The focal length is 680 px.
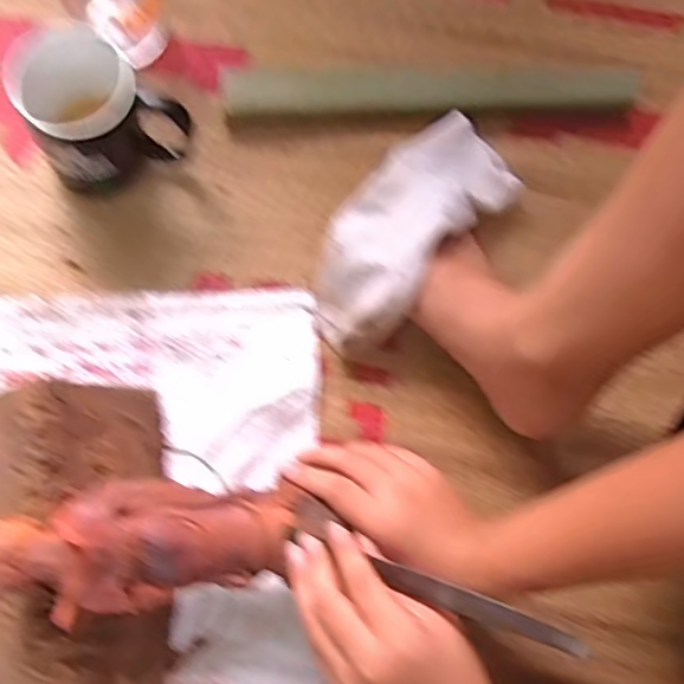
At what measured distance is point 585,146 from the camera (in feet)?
1.949

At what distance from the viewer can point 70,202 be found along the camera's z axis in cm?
52.3

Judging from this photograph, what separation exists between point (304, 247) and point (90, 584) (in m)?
0.299

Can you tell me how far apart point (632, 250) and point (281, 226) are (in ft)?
0.864

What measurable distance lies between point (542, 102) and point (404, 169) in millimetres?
136

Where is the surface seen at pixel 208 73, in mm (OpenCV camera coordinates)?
(-112, -219, 562)

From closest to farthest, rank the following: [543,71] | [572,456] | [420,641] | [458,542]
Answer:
[420,641]
[458,542]
[572,456]
[543,71]

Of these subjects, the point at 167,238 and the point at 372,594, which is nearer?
the point at 372,594

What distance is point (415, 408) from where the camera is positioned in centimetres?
52.6

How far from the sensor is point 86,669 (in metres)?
0.399

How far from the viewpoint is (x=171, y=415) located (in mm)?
484

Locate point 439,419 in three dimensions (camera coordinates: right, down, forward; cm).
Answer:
(7.1, 6.0, 52.5)

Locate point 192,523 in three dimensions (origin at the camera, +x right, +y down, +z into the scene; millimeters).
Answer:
(-90, 109, 390)

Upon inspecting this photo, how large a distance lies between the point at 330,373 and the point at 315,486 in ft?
0.406

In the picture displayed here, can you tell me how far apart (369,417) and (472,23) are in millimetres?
346

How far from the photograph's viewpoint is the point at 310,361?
0.514 metres

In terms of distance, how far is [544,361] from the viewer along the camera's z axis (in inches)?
17.18

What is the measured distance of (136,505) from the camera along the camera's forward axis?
15.20 inches

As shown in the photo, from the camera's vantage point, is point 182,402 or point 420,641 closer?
point 420,641

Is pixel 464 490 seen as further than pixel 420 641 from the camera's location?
Yes

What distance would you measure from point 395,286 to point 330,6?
26.9 centimetres

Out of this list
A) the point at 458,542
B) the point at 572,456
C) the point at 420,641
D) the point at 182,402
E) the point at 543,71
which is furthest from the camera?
the point at 543,71

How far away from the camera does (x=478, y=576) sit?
0.388 m
